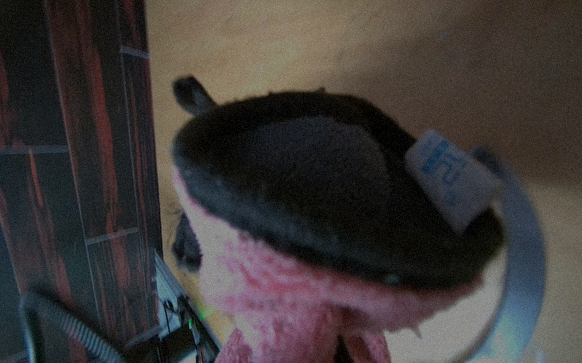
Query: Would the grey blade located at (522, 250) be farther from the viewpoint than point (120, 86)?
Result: no
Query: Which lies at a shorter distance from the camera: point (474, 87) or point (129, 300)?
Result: point (474, 87)
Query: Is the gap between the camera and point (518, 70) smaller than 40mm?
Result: no
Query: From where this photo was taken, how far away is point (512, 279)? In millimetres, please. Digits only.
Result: 116
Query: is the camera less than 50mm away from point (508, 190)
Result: no
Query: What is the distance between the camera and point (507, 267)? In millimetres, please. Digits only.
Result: 117
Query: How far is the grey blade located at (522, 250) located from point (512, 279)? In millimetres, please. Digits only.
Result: 17
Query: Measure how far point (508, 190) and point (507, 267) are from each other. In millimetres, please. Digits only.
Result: 42
